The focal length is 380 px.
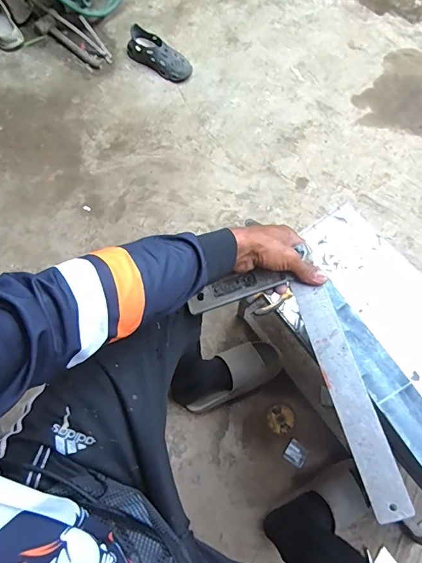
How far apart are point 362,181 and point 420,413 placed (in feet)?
3.205

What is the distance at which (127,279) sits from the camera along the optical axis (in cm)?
37.4

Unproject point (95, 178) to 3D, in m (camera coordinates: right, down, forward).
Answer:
(-0.380, -0.342, 1.257)

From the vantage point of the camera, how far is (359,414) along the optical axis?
464 mm

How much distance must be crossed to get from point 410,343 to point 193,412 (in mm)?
540

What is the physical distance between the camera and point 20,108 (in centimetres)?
134.7

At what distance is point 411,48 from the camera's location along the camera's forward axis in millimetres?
1485

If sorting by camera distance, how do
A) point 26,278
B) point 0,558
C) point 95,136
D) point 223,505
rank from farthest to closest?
point 95,136, point 223,505, point 26,278, point 0,558

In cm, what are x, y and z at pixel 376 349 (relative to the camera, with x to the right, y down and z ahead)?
(20.8, 8.5, 47.4)

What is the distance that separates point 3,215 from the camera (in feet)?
3.835

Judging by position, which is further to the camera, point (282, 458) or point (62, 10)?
point (62, 10)

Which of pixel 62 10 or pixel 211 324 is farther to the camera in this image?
pixel 62 10

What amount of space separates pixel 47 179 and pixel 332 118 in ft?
3.320

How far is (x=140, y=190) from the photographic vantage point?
124.1cm

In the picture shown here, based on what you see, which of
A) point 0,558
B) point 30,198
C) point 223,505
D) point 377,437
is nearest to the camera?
point 0,558

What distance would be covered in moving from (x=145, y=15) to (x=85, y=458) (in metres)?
1.752

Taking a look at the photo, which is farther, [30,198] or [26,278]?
[30,198]

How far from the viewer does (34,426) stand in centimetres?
47.5

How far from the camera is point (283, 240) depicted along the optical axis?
48.9 cm

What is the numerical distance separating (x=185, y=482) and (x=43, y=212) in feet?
2.881

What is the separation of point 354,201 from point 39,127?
1.083 m

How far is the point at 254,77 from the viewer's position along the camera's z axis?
143.5 centimetres

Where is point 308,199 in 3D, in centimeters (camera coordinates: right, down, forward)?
(31.8, -26.9, 122.7)
